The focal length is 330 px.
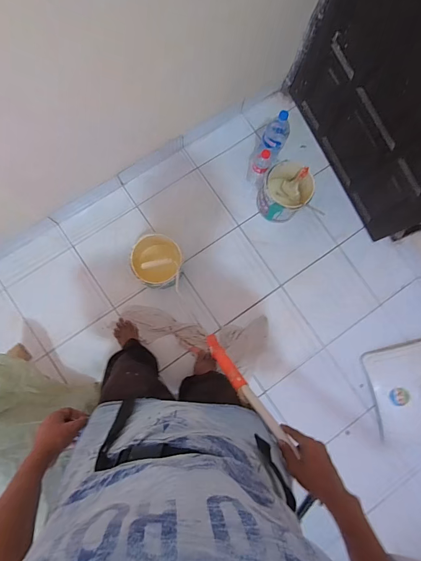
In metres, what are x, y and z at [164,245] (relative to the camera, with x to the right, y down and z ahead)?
(-0.170, -0.130, 1.219)

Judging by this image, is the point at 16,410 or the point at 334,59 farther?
the point at 334,59

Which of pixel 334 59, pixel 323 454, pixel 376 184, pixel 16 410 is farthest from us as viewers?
pixel 376 184

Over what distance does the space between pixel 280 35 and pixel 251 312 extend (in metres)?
1.14

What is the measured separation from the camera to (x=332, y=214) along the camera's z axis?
165.5 cm

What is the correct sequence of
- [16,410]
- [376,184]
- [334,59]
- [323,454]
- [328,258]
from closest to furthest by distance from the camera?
[323,454] < [16,410] < [334,59] < [376,184] < [328,258]

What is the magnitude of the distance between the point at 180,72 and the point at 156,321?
40.21 inches

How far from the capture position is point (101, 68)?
1211mm

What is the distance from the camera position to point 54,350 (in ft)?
4.56

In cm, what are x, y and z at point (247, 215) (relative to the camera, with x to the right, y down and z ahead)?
(19.0, -33.4, 170.6)

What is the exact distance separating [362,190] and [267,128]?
51.6 cm

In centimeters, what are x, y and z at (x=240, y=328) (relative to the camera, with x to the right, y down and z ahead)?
(12.9, 20.4, 142.8)

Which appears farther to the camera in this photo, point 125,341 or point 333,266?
point 333,266

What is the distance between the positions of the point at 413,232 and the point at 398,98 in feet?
1.99

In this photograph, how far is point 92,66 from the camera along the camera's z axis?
1.20 metres

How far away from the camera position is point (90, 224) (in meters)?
1.47

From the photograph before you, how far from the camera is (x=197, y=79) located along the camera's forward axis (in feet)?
4.54

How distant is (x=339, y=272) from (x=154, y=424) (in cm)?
130.2

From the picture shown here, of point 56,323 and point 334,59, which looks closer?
point 334,59

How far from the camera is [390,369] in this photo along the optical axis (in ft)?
4.98

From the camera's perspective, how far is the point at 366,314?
5.071 ft

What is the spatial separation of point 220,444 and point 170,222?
119.4 centimetres

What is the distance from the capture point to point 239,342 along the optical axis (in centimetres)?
141.9
